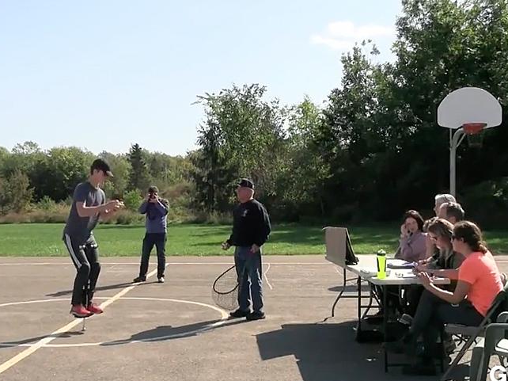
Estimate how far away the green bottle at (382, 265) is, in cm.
683.6
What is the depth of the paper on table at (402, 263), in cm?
794.3
